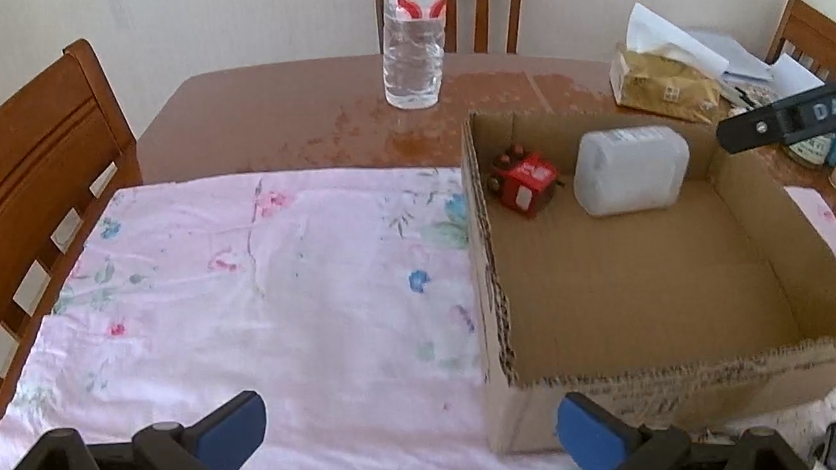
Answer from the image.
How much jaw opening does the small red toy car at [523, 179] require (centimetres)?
5.0 cm
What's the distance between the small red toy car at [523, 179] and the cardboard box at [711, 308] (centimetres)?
16.5 cm
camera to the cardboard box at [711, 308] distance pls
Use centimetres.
29.2 cm
